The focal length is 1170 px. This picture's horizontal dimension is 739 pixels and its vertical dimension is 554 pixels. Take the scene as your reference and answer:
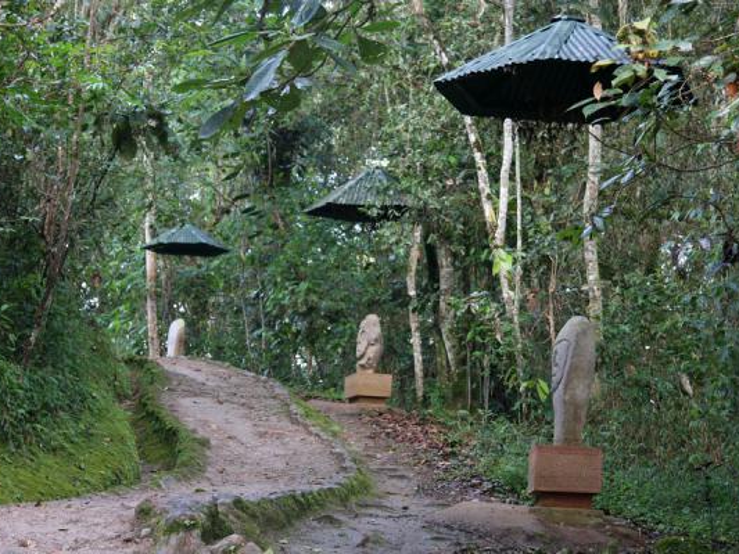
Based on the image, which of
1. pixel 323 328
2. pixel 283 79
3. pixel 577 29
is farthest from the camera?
pixel 323 328

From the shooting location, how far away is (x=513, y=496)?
39.1 feet

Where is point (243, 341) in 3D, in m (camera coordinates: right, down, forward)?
(-2.57, 1.31, 23.76)

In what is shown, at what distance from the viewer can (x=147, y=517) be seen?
6367 millimetres

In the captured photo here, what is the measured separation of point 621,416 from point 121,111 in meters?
6.45

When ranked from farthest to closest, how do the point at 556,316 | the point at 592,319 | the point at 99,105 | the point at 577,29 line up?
1. the point at 556,316
2. the point at 592,319
3. the point at 99,105
4. the point at 577,29

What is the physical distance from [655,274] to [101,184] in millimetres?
6364

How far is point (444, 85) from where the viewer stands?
8.19 meters

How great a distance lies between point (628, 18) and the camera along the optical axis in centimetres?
1562

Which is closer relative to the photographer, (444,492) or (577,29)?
(577,29)

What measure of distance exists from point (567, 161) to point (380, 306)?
6124mm

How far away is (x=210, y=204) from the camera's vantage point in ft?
78.1

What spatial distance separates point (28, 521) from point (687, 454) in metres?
7.47

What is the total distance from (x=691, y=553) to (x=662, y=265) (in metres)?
6.02

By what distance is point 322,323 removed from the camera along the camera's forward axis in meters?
20.5

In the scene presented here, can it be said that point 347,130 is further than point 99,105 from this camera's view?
Yes

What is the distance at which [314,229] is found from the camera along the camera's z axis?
21144 mm

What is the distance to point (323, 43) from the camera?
3938 mm

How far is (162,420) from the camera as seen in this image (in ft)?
44.9

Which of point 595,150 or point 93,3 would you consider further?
point 595,150

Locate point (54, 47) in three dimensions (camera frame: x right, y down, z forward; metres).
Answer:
(-2.62, -1.91, 9.71)

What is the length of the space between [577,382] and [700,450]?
2.59 m

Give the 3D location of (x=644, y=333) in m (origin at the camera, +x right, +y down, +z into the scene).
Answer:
(3.13, 0.64, 13.32)
